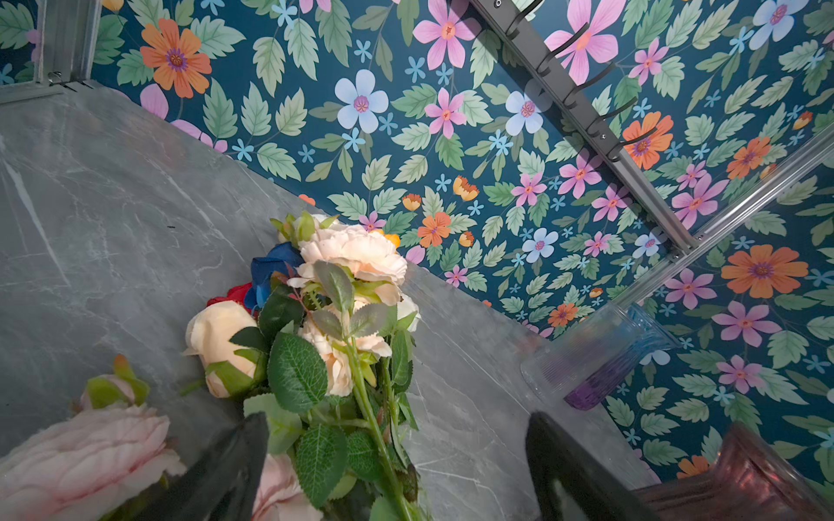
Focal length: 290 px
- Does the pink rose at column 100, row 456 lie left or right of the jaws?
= left
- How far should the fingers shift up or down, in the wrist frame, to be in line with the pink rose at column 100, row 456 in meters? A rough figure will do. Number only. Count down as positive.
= 0.03
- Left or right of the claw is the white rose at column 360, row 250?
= left
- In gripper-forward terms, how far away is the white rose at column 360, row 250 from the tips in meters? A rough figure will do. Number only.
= 0.11
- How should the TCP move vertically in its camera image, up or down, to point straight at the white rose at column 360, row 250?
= up
